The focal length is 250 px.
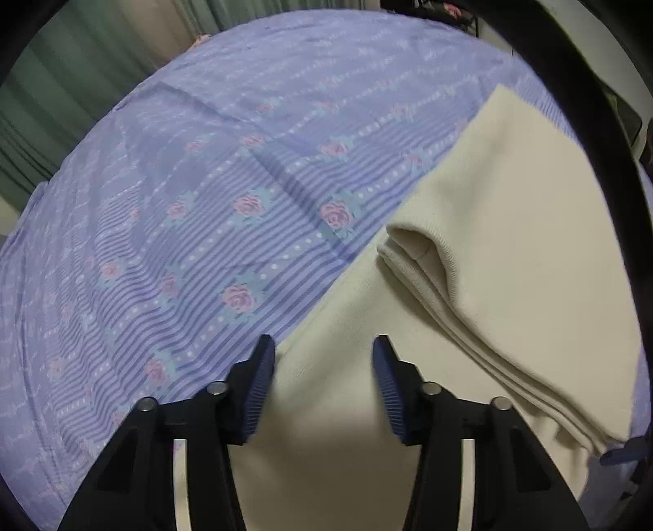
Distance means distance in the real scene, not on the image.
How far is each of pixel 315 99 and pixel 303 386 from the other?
268mm

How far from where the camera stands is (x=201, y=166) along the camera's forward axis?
0.679ft

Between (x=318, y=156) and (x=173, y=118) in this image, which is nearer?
(x=318, y=156)

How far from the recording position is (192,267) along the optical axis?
173 mm

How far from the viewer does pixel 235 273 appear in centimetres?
16.8

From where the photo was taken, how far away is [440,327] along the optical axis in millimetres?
129

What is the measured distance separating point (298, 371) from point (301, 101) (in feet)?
0.85

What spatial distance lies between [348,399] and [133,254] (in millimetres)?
219

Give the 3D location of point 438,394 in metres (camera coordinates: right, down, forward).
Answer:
(0.039, 0.040, 0.072)

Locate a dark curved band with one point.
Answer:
[604, 134]

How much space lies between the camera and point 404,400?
75mm

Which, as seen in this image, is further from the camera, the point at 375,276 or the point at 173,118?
the point at 173,118

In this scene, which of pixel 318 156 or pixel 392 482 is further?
pixel 318 156

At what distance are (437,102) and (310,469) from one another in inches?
13.55

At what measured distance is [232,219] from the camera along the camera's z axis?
18.1 cm

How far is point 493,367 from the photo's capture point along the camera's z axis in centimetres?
11.6

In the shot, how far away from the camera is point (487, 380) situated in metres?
0.12

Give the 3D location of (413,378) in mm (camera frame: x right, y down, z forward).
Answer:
(34, 38, 85)

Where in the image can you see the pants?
[510,228]
